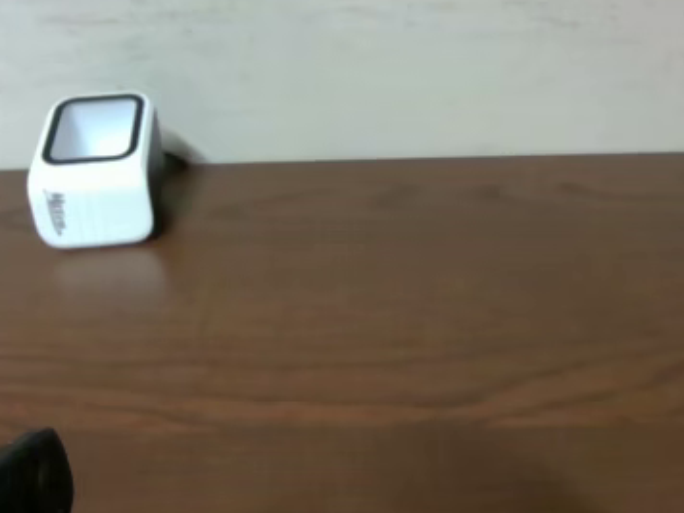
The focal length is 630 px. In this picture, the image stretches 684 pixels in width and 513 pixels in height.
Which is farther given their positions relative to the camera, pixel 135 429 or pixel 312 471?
pixel 135 429

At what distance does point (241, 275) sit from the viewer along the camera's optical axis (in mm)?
435

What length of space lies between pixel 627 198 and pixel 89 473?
0.43 m

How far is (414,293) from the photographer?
406 millimetres

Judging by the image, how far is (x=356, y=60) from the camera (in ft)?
1.78

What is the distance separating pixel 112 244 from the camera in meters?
0.48

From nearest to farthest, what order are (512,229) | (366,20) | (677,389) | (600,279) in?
(677,389)
(600,279)
(512,229)
(366,20)

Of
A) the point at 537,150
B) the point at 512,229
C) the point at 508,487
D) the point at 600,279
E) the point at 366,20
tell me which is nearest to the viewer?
the point at 508,487

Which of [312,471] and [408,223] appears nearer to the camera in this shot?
[312,471]

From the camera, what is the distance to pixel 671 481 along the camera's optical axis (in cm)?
26.9

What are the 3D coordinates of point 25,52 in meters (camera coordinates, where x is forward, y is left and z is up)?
(0.555, 0.276, 0.179)

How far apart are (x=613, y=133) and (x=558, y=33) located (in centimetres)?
10.9

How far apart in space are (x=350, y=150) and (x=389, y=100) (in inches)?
2.35

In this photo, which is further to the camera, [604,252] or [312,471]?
[604,252]

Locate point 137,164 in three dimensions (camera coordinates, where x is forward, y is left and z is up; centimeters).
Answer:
(45.8, 14.7, 6.7)

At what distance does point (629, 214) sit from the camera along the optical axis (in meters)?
0.47

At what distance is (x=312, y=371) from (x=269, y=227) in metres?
0.17

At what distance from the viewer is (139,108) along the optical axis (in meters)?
0.50

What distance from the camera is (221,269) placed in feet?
1.46

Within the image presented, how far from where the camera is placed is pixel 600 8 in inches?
19.96

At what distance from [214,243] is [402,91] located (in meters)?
0.22

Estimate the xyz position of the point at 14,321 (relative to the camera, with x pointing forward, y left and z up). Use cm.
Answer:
(40.6, 20.8, -4.2)

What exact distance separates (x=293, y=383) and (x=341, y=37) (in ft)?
1.05
